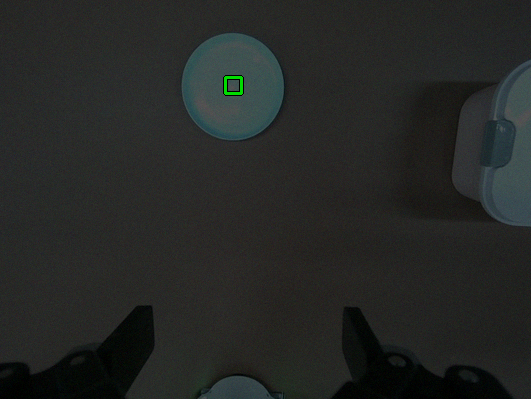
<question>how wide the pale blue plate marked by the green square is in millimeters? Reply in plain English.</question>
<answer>About 186 millimetres across.</answer>
